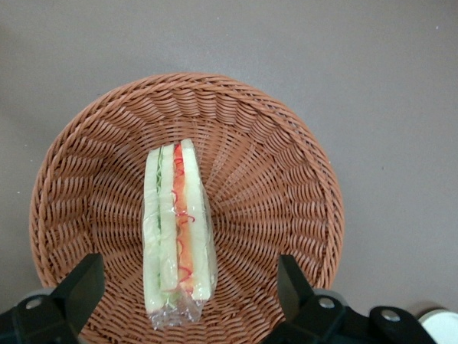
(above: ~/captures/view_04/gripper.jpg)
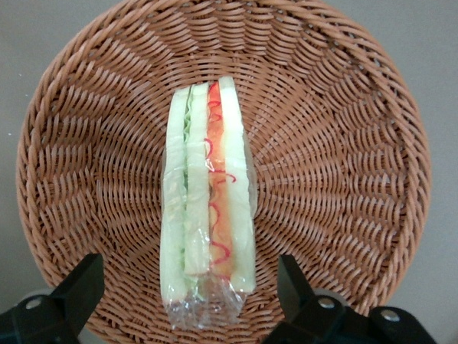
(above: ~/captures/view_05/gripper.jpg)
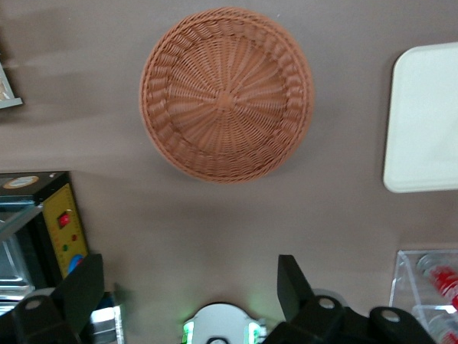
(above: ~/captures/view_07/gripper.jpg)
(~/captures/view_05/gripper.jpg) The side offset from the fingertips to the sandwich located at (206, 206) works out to eight millimetres to the right.
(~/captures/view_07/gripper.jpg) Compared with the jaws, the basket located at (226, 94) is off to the right.
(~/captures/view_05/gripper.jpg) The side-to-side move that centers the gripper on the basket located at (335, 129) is one hundred twelve millimetres to the right.
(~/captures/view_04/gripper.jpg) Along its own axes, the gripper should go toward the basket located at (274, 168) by seventy-six millimetres to the right and twenty-two millimetres up.
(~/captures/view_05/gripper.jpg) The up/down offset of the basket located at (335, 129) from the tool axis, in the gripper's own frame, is sixty-six millimetres up.
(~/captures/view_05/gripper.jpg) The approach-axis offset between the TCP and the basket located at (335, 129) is ninety millimetres.
